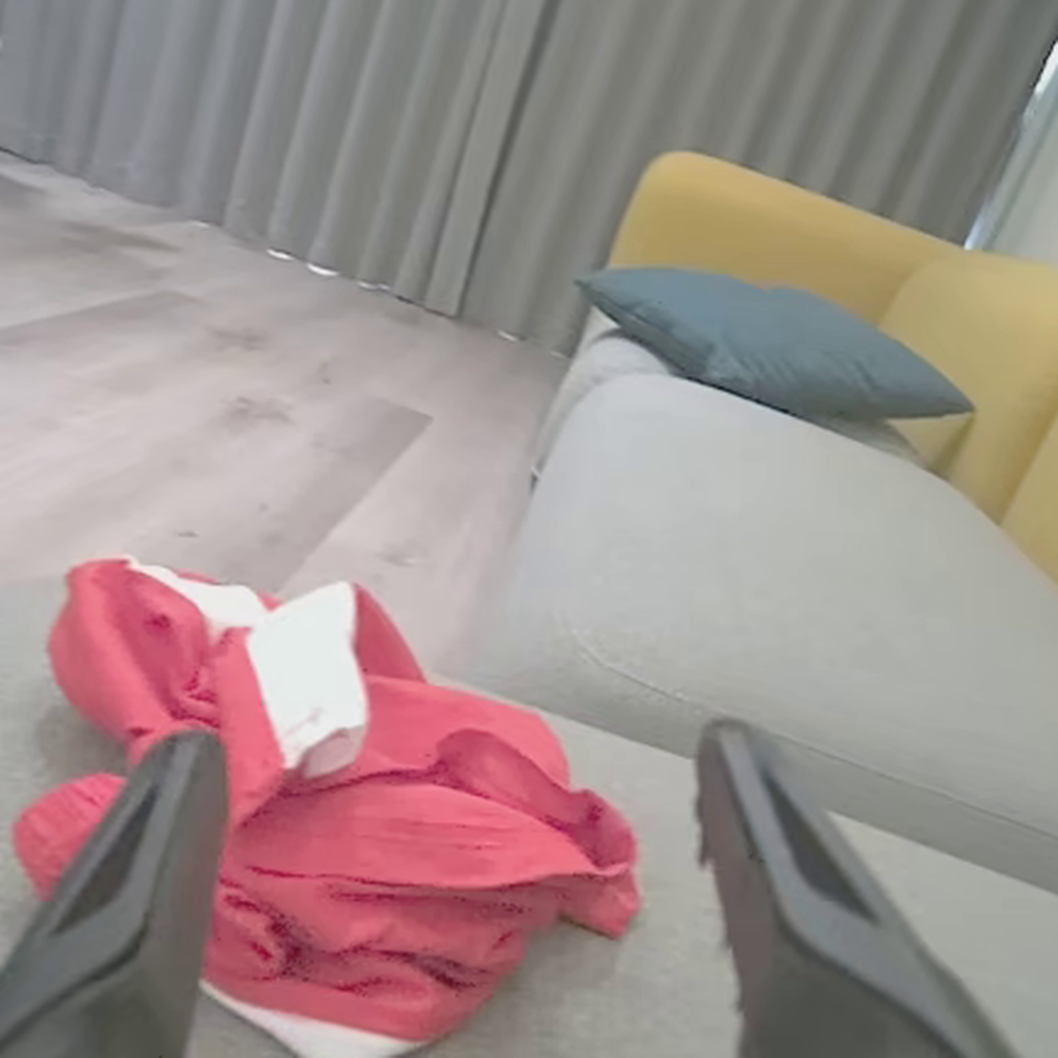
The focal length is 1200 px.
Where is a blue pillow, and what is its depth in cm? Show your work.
Pixel: (775, 346)
Endpoints: (581, 280), (969, 409)
Span in pixels = √((969 - 581)² + (409 - 280)²) = 409 px
Real span ≈ 64.1 cm
Depth = focal length × real span / span in pixels = 1200 × 64.1 / 409 = 188.1 cm
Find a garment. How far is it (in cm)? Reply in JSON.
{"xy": [415, 836], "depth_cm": 30.3}
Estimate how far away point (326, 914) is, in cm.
28.9
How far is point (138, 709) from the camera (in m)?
0.348
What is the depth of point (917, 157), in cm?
348.3
